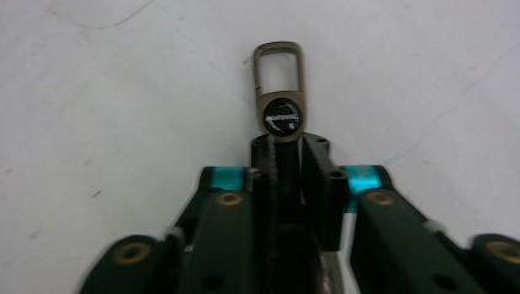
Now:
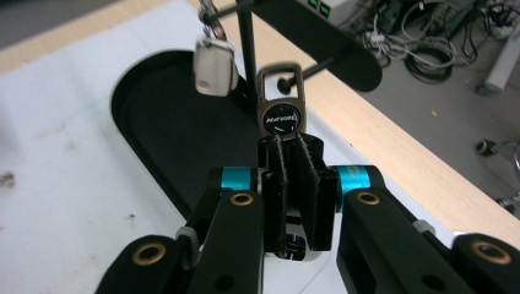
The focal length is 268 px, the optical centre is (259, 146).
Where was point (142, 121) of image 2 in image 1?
out of view
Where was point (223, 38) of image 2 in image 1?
out of view
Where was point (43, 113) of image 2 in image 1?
out of view
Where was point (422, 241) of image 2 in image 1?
on the gripper
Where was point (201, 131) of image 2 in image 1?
out of view
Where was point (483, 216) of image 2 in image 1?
out of view
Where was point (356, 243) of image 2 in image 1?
on the gripper
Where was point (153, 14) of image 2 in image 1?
out of view
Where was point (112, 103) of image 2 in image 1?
out of view
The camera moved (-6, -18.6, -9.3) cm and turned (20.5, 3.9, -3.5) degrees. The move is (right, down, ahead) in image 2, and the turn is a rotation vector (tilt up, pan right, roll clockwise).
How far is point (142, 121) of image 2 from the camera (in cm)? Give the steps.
Match in image 1: out of view, so can't triangulate
Depth by eye ≈ 33.3 cm
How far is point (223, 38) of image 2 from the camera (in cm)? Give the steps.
Match in image 1: out of view, so can't triangulate
Depth by eye ≈ 24.1 cm
